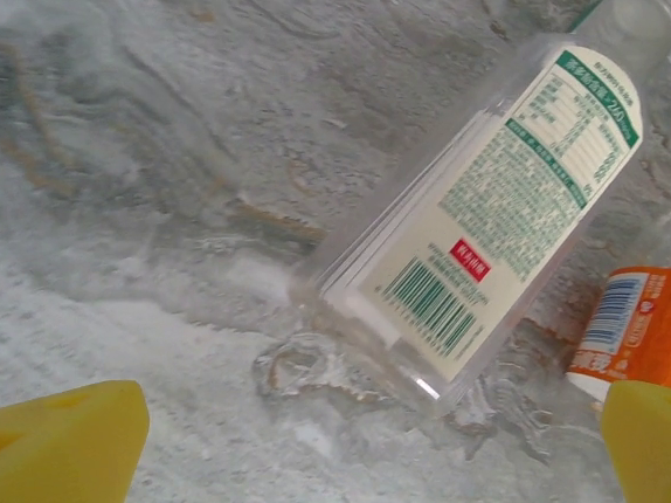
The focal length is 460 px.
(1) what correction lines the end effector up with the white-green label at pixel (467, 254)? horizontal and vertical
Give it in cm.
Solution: right by 2.6 cm, then up by 1.1 cm
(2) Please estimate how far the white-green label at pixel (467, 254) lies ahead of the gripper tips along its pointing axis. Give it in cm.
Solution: 4.6 cm
